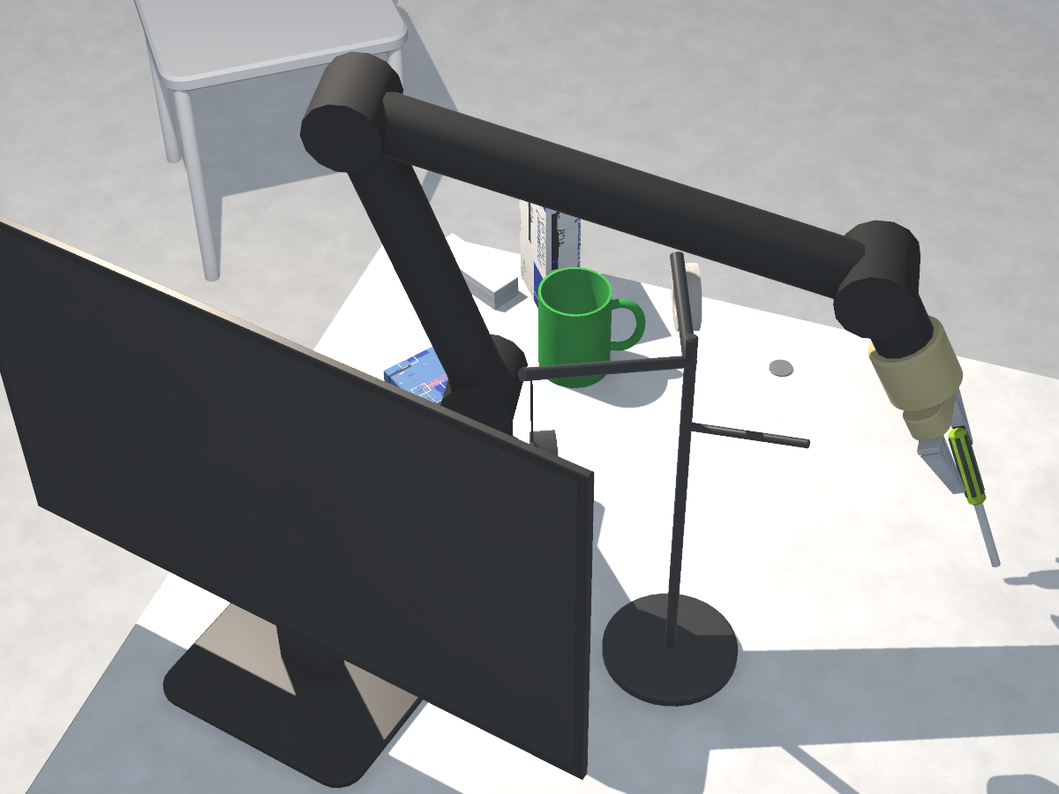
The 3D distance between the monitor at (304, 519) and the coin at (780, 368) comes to 0.68 meters.
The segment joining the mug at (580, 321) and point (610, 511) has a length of 0.21 meters.
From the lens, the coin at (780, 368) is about 2.06 meters away.
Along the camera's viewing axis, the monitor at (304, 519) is 1.58 meters out.
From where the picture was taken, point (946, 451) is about 1.74 meters away.
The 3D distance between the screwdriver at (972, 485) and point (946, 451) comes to 0.09 meters.
